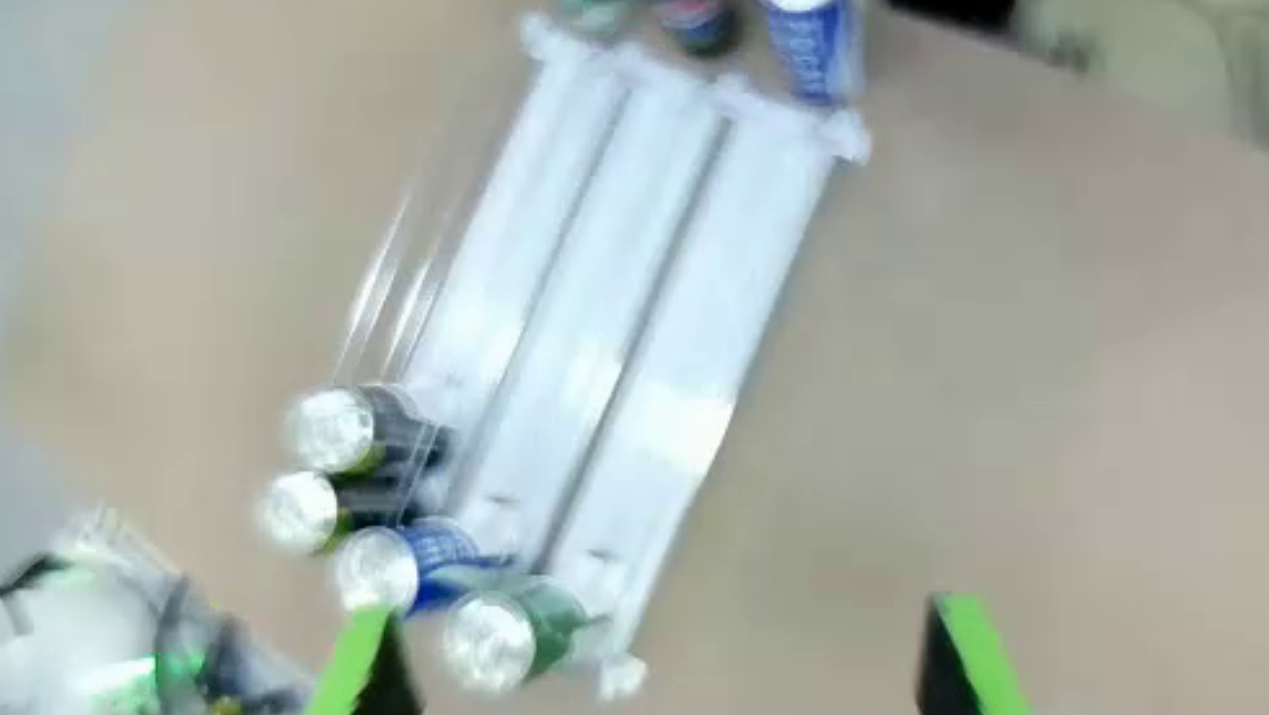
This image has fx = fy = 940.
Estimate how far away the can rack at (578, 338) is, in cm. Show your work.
Physical size ≈ 32.8 cm
Edge pixels: (476, 539), (679, 67)
Size in the image = √((679 - 476)² + (539 - 67)²) = 514 px
Depth = focal length · physical size / size in the image = 940 · 32.8 / 514 = 60.0 cm
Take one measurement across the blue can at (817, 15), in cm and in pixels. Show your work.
Physical size ≈ 4.7 cm
Edge pixels: (770, 29), (852, 5)
Size in the image = √((852 - 770)² + (29 - 5)²) = 85 px
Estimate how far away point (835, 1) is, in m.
0.473
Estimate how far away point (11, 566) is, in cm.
186.5
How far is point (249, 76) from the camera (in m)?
0.722
